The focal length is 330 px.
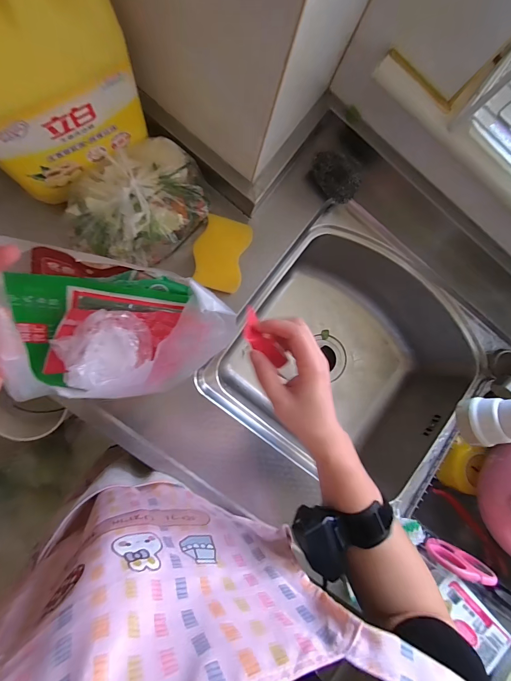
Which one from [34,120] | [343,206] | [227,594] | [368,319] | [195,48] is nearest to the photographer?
[227,594]

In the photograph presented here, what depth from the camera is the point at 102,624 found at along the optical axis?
0.686 feet

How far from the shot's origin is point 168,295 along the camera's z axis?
356 millimetres

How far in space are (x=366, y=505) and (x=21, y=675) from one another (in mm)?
270

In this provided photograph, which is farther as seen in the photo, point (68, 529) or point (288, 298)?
point (288, 298)

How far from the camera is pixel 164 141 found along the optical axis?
423 mm

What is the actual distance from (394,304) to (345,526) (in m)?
0.472

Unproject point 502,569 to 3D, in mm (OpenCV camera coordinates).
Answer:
(440, 407, 579)

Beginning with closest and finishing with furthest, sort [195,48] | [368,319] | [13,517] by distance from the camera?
1. [195,48]
2. [368,319]
3. [13,517]

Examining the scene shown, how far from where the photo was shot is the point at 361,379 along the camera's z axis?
746 mm

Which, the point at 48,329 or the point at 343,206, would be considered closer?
the point at 48,329

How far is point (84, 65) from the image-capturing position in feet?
0.994

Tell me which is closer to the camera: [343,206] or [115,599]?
[115,599]

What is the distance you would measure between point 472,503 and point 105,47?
861mm

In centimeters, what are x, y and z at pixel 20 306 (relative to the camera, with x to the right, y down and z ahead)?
(-22.8, -3.3, 31.6)

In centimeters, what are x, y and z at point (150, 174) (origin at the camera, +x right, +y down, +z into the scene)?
(-13.7, -21.6, 42.3)

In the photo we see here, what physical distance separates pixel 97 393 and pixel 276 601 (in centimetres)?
23.9

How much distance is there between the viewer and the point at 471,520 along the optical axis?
24.97 inches

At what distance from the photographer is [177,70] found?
40.1 centimetres

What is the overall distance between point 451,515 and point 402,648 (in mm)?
659

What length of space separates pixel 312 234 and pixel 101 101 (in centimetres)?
32.7

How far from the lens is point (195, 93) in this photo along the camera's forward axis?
41.6 cm

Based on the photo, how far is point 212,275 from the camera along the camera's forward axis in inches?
18.67
